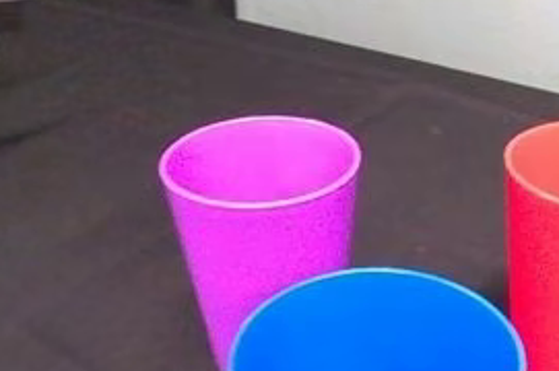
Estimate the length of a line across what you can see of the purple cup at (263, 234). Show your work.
Real span ~ 5.7 cm
Edges: (184, 259), (353, 207)
Span in pixels = sqrt((353 - 184)**2 + (259 - 207)**2) = 177 px
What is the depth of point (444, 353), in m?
0.205
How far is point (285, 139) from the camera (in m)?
0.288
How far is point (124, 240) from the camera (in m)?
0.378
